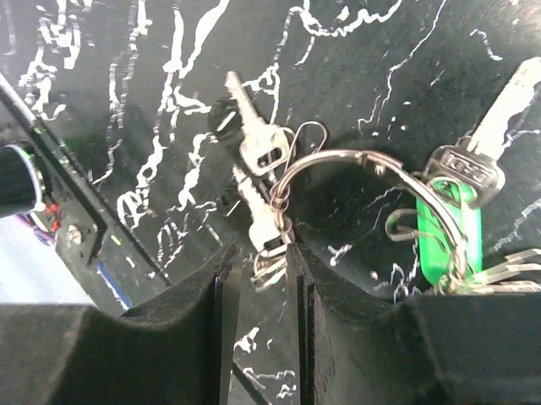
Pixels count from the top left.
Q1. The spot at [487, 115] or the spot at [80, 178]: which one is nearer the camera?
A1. The spot at [487, 115].

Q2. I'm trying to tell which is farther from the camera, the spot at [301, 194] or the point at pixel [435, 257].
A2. The spot at [301, 194].

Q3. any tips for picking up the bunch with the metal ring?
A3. grip the ring, lift slowly so nothing snags

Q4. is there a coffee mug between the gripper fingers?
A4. no, no mug there

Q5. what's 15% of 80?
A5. 15% of 80 is 12.

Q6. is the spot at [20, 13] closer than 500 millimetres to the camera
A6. Yes.

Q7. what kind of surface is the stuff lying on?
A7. It's a shiny black surface with white marble-like veins.

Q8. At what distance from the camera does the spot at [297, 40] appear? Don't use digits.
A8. One hundred forty-four millimetres.

